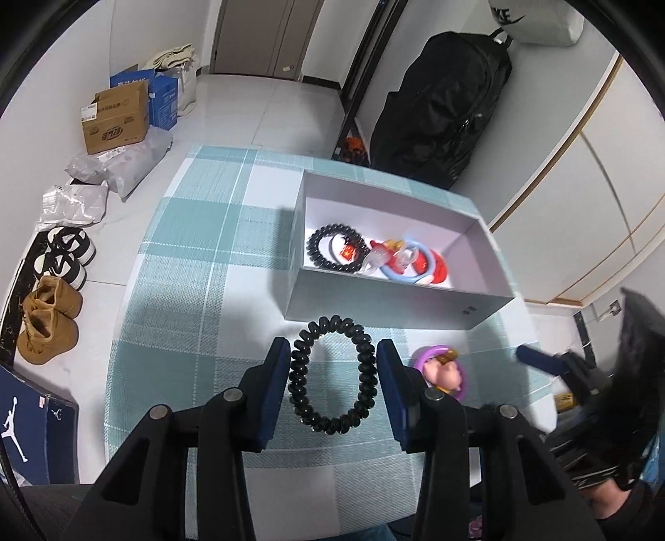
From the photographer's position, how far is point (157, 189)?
72.1 centimetres

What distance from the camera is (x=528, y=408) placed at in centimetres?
19.1

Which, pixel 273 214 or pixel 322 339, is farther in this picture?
pixel 273 214

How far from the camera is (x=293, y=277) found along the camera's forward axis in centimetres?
15.5

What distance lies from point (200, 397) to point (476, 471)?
221 mm

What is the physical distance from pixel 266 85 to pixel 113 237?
173.3 centimetres

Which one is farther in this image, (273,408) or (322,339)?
(322,339)

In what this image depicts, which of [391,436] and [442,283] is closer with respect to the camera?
[391,436]

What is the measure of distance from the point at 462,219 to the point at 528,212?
1.110ft

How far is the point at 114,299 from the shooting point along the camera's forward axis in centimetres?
49.7

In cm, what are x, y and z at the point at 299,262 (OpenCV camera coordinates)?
(-1.8, -1.2, 14.0)

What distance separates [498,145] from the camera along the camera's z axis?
38.7 cm

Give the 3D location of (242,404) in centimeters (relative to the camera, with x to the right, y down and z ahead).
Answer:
(-2.8, 3.8, 7.1)

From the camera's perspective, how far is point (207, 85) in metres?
1.333

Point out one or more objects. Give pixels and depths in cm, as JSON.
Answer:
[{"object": "teal-checked cloth", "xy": [199, 258], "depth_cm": 18.2}, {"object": "grey box", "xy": [373, 298], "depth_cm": 15.8}]

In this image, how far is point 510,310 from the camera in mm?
262

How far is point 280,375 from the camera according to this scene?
96mm

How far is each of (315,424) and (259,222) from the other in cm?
17.5
